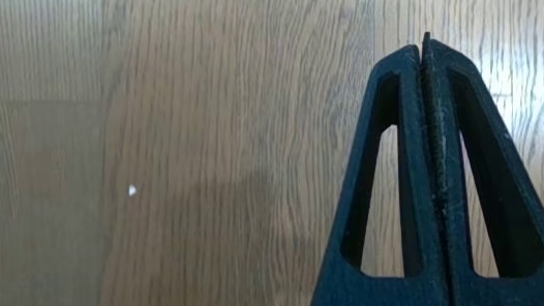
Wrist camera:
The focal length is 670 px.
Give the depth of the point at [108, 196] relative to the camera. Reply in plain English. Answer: In camera coordinates, the point at [108, 196] has a depth of 0.634 m.
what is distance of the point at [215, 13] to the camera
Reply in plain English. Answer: The z-distance from the camera to the point at [215, 13] is 0.618 m.
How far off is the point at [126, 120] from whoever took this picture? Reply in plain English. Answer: The camera is separated from the point at [126, 120] by 0.631 m.
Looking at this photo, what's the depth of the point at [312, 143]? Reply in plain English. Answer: The range from the camera to the point at [312, 143] is 0.605 m.
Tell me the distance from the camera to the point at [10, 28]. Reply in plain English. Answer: The range from the camera to the point at [10, 28] is 0.648 m.
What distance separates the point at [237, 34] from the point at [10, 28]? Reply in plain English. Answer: The 3D distance between the point at [237, 34] and the point at [10, 28] comes to 0.213 m.
